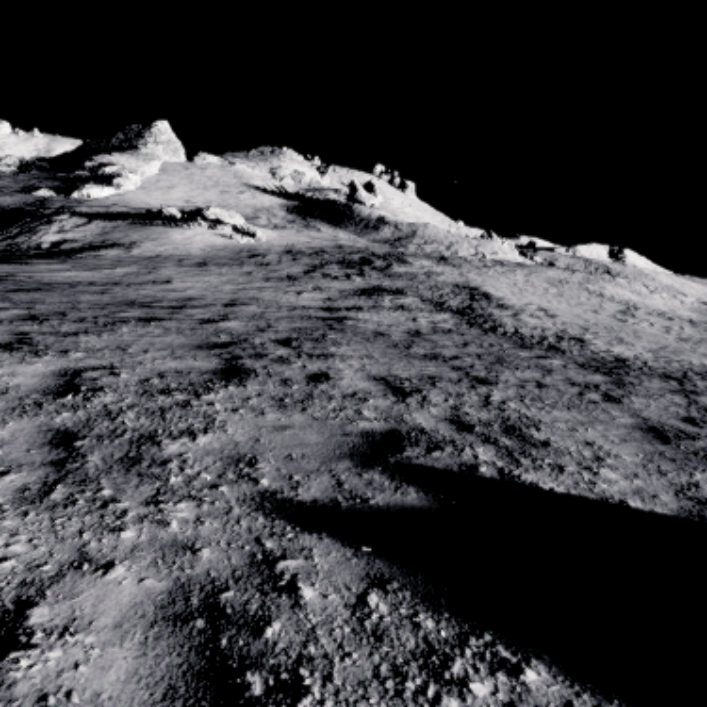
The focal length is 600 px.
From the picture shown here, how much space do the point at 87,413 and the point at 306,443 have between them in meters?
1.94

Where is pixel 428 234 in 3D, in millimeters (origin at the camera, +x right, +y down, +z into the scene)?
(7226, -12122, 61918)

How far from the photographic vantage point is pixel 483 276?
3440cm

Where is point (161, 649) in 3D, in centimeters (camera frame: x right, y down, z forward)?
(-82, 123, 252)

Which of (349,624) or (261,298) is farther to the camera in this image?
(261,298)

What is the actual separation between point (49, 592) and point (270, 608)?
1039 millimetres

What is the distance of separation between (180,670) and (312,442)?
3.03 meters

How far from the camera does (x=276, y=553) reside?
3.46 meters

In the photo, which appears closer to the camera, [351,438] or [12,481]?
[12,481]

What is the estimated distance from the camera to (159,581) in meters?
2.97

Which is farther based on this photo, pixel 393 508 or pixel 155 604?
pixel 393 508

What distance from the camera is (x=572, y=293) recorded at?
35007 mm

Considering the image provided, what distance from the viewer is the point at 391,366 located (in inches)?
379

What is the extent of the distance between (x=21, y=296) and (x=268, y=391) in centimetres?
740

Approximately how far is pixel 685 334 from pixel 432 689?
90.6 ft

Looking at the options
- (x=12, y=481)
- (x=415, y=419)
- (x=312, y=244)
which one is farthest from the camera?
(x=312, y=244)

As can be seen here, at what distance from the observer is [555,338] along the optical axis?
61.6 feet

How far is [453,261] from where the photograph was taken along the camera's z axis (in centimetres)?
3913

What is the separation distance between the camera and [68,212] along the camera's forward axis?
34.2m

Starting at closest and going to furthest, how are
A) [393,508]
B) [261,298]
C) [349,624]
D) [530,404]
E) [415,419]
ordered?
[349,624], [393,508], [415,419], [530,404], [261,298]

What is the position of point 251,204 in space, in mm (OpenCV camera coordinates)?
(-11785, -17206, 67225)

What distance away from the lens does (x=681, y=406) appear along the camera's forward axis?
1041 cm

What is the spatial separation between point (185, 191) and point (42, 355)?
6168 centimetres
